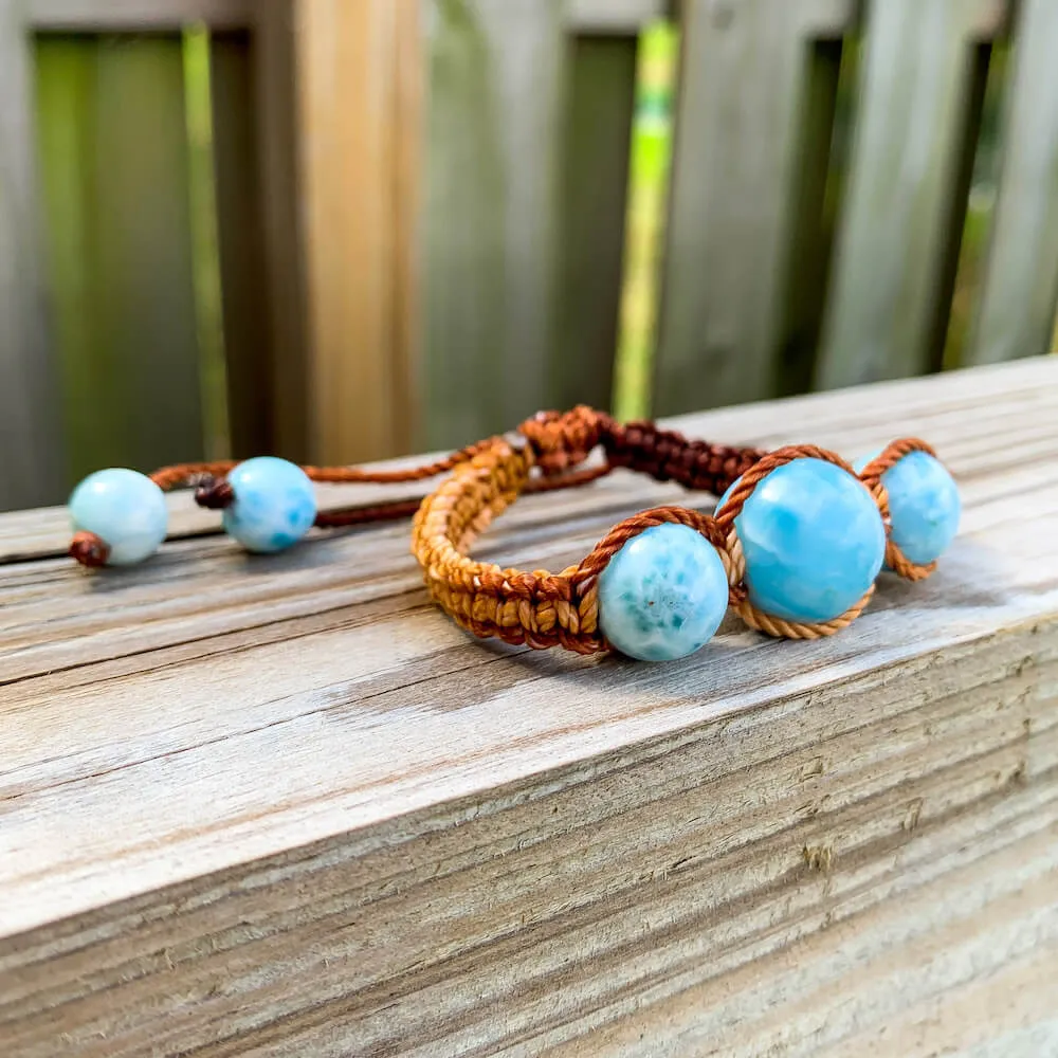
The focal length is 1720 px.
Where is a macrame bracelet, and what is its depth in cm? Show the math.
Location: (636, 571)
Edges: (71, 508), (947, 540)
Span in pixels = √((947 - 71)² + (540 - 508)²) = 877 px
Real span ≈ 8.5 cm
Depth = focal length · real span / span in pixels = 1720 · 8.5 / 877 = 16.7 cm
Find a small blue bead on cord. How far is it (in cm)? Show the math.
Location: (809, 541)
Edges: (805, 456), (812, 621)
Span in pixels = √((812 - 805)² + (621 - 456)²) = 165 px
Real span ≈ 1.6 cm
Depth = focal length · real span / span in pixels = 1720 · 1.6 / 165 = 16.7 cm
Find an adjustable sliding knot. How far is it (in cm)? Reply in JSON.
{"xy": [564, 436], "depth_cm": 19.9}
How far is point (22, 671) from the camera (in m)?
0.16
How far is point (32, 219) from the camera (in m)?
0.27
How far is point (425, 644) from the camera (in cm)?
17.0
